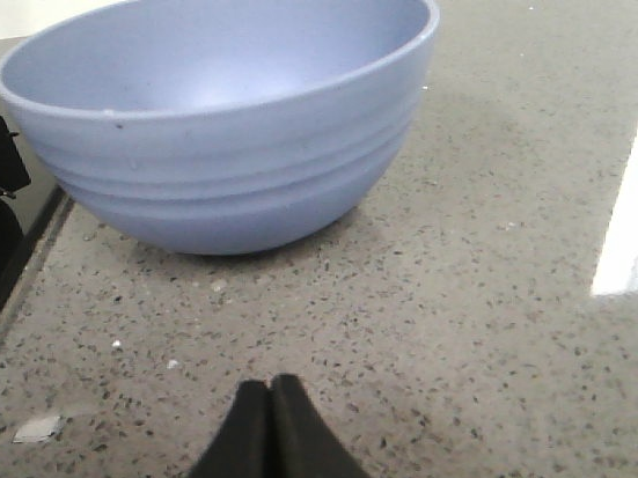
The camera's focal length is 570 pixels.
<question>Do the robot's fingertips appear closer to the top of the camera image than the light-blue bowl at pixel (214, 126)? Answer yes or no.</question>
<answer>no</answer>
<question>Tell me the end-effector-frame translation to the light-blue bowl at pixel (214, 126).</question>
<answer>left by 1.4 centimetres / up by 5.5 centimetres / forward by 3.9 centimetres</answer>
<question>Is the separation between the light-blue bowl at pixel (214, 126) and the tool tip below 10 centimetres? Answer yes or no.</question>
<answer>yes</answer>
